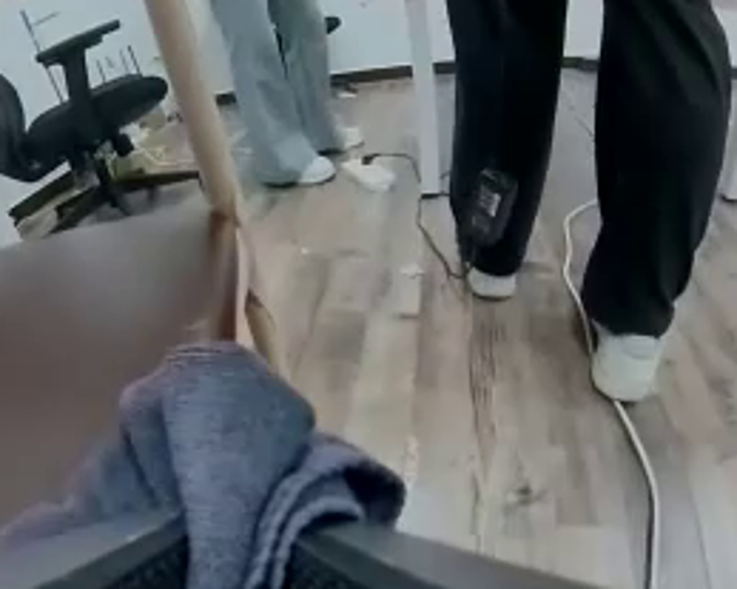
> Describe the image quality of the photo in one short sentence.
The image is soft and somewhat blurry, with little fine detail.
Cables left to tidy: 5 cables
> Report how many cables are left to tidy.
5 cables
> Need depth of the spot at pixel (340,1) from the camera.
2.541m
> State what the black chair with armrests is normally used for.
It is normally used for sitting on, such as at a desk.
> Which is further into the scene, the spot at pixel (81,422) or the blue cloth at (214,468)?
The spot at pixel (81,422)
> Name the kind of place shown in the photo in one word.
Office
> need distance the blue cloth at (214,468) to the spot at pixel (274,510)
0.016m
